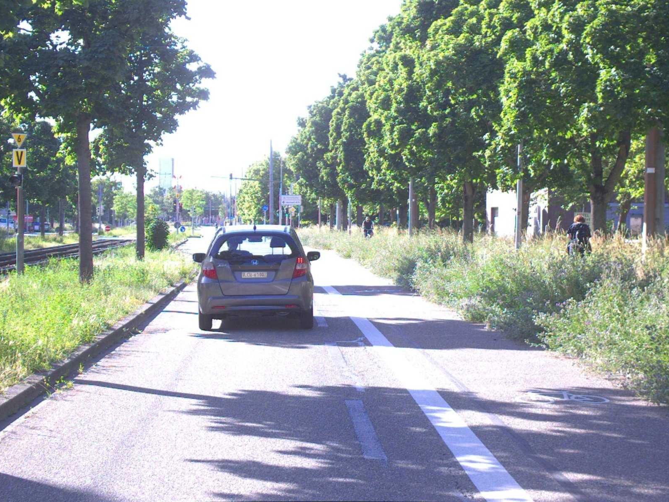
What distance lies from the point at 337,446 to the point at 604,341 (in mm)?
5385

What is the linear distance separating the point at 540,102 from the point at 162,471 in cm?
2064

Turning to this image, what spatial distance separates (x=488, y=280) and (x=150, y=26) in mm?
7345

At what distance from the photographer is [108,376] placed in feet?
48.0

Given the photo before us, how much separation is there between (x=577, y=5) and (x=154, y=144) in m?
14.5

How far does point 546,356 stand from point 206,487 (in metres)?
8.89

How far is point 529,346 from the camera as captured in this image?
58.6 feet

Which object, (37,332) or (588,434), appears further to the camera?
(37,332)

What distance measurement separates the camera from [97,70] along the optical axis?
23891mm

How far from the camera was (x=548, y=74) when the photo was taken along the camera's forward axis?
28.7m

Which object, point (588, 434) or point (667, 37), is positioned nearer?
point (588, 434)

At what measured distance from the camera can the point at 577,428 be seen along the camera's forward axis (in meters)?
10.9

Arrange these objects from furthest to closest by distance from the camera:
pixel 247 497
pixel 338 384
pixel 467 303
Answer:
pixel 467 303
pixel 338 384
pixel 247 497

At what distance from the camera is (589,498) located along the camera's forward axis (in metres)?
8.14

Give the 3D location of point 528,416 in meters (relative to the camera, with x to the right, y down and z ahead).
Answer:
(1.55, 1.32, 11.49)

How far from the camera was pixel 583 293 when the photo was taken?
58.2 ft

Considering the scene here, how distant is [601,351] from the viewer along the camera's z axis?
585 inches

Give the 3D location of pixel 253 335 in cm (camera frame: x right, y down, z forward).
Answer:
(-112, 116, 1974)

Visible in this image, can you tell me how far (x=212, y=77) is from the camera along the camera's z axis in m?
40.5

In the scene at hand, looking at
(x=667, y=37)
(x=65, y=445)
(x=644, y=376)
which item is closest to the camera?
(x=65, y=445)

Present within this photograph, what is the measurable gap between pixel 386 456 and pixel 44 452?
2.31 m

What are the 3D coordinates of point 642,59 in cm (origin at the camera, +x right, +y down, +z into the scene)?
(671, -414, 3124)

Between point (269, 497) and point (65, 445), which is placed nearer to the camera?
point (269, 497)
